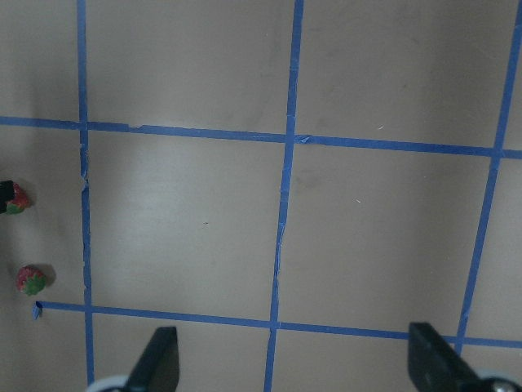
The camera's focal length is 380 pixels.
Prompt: the strawberry near (31, 279) less than 900 mm from the end effector fingertips
Response: yes

